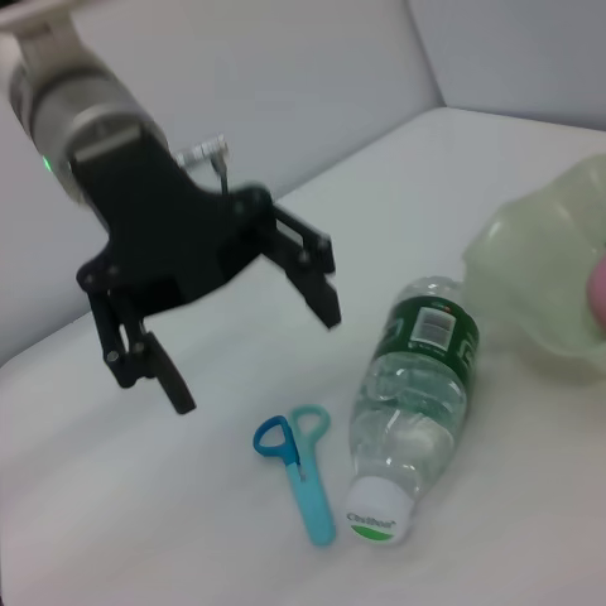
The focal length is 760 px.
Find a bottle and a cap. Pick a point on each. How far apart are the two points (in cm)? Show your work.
Bottle: at (409, 413), depth ≈ 40.0 cm
Cap: at (378, 505), depth ≈ 36.5 cm
Gap across the image ≈ 4.4 cm
Depth gap = 40.0 - 36.5 = 3.5 cm
Distance = √(gap across the image² + depth gap²) = √(4.4² + 3.5²) = 5.6 cm
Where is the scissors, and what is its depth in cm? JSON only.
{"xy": [297, 451], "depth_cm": 47.9}
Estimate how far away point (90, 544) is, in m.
0.502
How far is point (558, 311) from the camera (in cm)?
47.3
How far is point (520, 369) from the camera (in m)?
0.462
